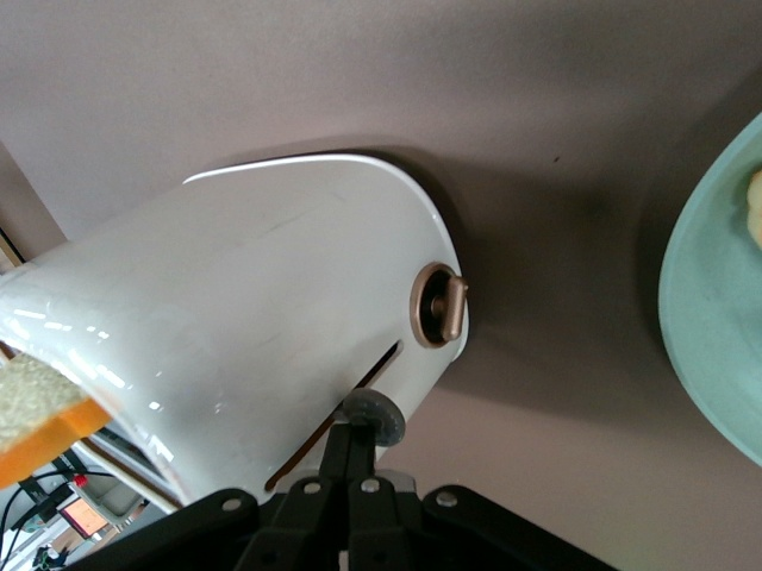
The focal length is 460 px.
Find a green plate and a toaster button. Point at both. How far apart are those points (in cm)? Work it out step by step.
Green plate: at (713, 309), depth ~ 17.5 cm
Toaster button: at (375, 418), depth ~ 15.0 cm
Gap across the image ~ 13.4 cm
Depth gap = 17.5 - 15.0 = 2.5 cm
Straight-line distance = sqrt(gap across the image**2 + depth gap**2) = sqrt(13.4**2 + 2.5**2) = 13.6 cm
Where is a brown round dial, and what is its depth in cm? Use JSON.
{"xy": [439, 305], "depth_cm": 20.9}
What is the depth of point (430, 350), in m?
0.213
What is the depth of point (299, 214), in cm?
18.5
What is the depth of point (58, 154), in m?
0.460
